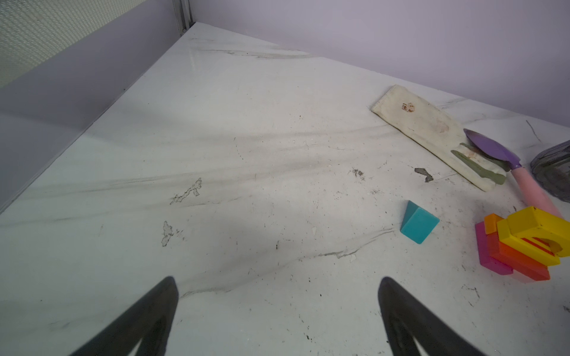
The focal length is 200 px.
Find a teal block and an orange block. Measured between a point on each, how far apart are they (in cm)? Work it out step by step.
Teal block: pixel (418, 224), depth ≈ 27.0 cm
Orange block: pixel (491, 219), depth ≈ 28.1 cm
Offset across the image ≈ 11.1 cm
Depth offset = 28.1 - 27.0 = 1.1 cm
Distance = sqrt(offset across the image^2 + depth offset^2) = sqrt(11.1^2 + 1.1^2) = 11.2 cm
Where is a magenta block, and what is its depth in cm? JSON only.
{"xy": [487, 261], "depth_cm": 26.2}
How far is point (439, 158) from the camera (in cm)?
36.3
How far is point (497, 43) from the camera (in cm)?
42.3
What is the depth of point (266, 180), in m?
0.290
